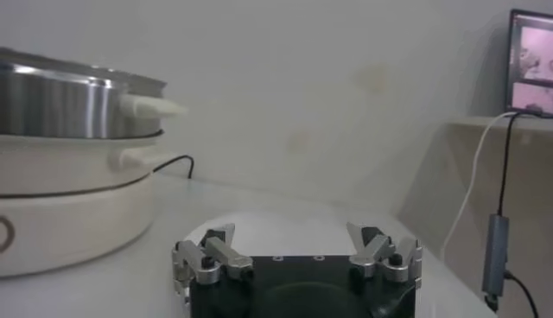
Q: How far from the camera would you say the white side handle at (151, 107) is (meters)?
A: ~0.314 meters
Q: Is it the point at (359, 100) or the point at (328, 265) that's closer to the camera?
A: the point at (328, 265)
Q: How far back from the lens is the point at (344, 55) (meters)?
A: ~0.668 meters
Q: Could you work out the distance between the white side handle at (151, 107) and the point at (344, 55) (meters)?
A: ~0.500 meters
